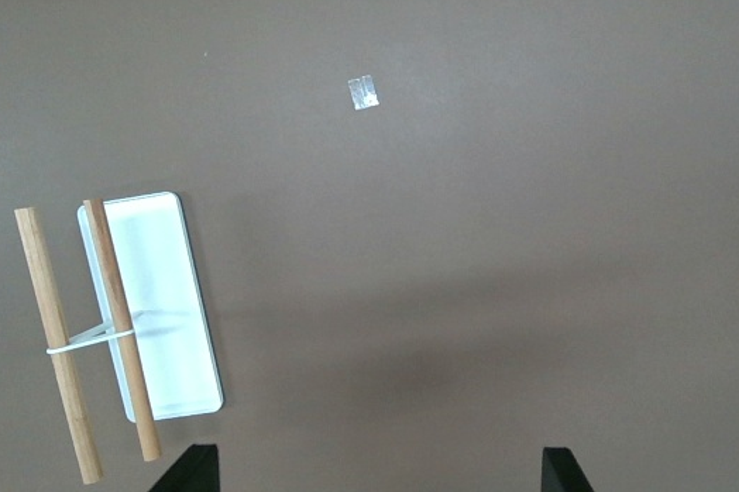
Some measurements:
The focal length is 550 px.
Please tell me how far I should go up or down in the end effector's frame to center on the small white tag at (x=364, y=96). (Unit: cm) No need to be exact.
18 up
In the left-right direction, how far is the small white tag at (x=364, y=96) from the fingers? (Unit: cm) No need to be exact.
4 to the left
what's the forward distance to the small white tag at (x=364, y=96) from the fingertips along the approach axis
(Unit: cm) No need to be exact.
40
